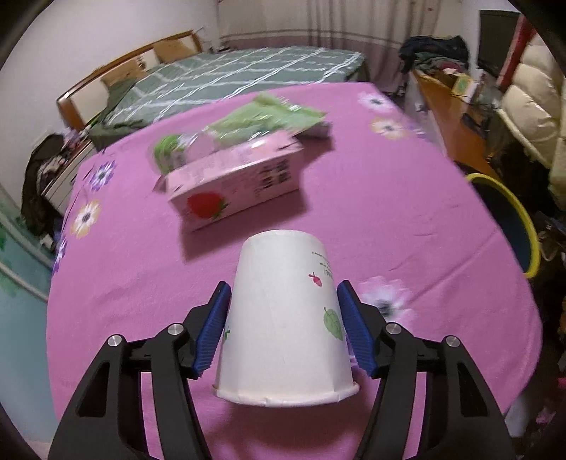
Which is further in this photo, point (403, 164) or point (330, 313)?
point (403, 164)

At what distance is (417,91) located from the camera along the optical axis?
3.653 ft

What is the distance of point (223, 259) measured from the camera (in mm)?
174

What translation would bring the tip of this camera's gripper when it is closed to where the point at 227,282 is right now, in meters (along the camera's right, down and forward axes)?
(-0.041, 0.003, 0.032)

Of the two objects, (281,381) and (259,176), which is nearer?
(281,381)

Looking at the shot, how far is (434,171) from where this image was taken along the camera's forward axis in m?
0.219

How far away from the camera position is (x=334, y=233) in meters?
0.180

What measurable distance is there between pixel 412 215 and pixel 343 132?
5.93 inches

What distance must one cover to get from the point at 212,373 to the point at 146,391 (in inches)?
2.49

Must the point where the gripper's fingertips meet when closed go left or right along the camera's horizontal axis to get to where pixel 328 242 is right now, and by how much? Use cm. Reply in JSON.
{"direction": "right", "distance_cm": 3.9}

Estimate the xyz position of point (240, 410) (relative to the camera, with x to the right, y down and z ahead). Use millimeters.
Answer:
(-27, 118, 108)

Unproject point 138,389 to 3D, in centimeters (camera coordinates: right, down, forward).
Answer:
(-5.3, 5.9, 5.2)

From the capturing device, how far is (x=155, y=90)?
4.086ft

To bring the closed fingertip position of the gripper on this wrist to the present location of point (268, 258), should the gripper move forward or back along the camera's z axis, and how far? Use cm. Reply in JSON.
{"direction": "back", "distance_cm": 2.8}

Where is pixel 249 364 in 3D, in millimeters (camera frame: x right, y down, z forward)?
(-11, 48, 69)

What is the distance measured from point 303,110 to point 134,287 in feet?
0.873

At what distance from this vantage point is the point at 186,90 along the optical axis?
3.379 feet

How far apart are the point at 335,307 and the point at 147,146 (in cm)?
35.3

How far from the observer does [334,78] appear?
85.9cm

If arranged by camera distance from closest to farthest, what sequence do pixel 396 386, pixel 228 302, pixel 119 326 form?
1. pixel 396 386
2. pixel 228 302
3. pixel 119 326

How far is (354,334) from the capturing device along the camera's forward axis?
0.269 ft

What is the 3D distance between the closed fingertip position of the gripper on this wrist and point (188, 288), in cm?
8.1

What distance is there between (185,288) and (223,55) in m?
2.655

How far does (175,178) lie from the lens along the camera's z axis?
0.530 ft

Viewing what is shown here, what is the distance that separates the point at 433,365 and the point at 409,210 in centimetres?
16.7

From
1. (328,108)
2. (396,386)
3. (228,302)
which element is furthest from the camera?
(328,108)

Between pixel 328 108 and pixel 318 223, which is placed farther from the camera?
pixel 328 108
